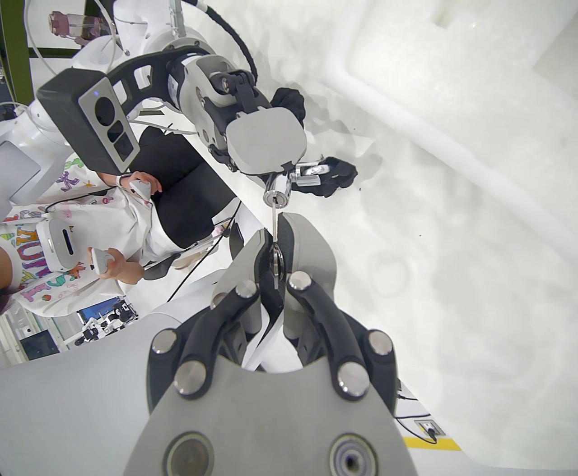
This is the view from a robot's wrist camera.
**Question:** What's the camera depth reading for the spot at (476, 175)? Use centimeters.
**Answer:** Around 15.1 cm

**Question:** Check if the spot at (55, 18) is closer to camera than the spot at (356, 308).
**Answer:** No

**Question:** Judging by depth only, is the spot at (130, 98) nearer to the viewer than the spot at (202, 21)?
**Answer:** Yes

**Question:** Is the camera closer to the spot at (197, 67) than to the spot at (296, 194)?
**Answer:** Yes

